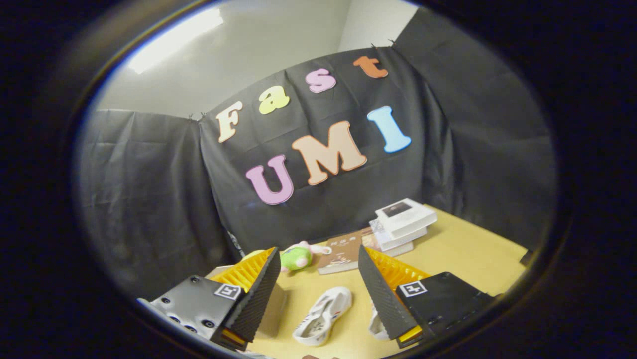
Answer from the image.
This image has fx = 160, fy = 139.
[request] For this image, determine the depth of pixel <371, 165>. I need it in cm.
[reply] 91.9 cm, roughly.
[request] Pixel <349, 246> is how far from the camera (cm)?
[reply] 61.1 cm, roughly.
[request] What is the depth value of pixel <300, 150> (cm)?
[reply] 98.1 cm.
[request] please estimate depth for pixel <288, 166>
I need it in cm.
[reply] It's roughly 100.2 cm from the lens.
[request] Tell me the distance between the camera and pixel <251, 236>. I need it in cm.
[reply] Around 106.4 cm.
